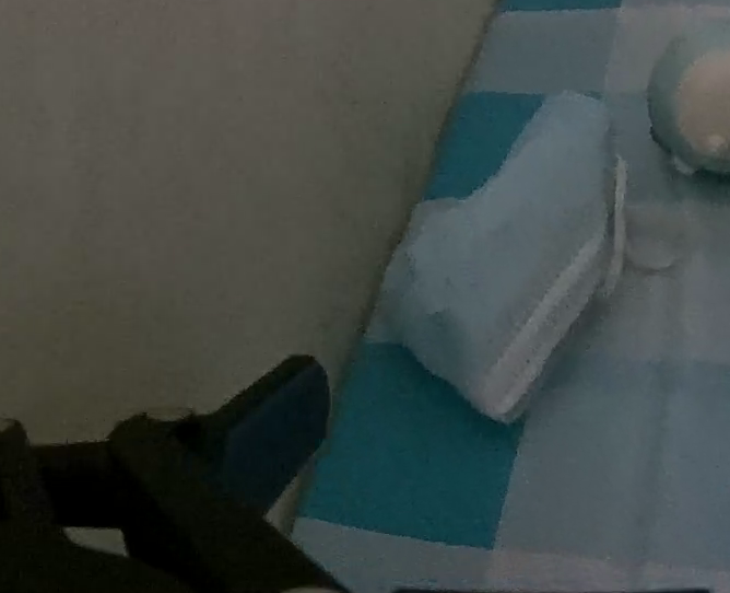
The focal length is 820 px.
depth to pixel (425,123): 277 millimeters
camera range to pixel (616,568): 168 millimeters
line length pixel (196,253) to pixel (633,498): 111 millimeters
camera range to pixel (397,519): 196 millimeters
camera-to-pixel (642,584) distance: 164 millimeters
